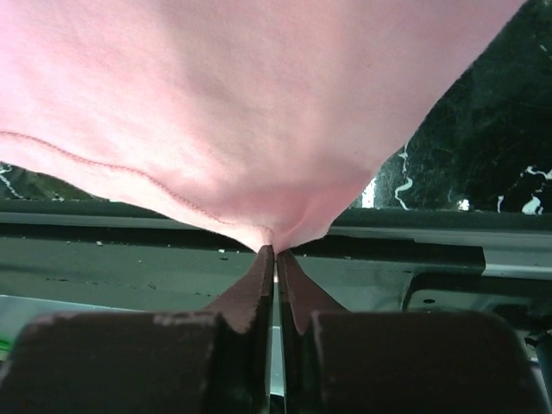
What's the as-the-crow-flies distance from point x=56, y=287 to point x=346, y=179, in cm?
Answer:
30.0 cm
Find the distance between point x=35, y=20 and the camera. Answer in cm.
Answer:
9.8 cm
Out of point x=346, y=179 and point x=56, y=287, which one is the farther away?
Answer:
point x=56, y=287
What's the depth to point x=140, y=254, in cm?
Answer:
22.0 cm
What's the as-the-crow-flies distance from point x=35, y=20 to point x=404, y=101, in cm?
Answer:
11.1 cm
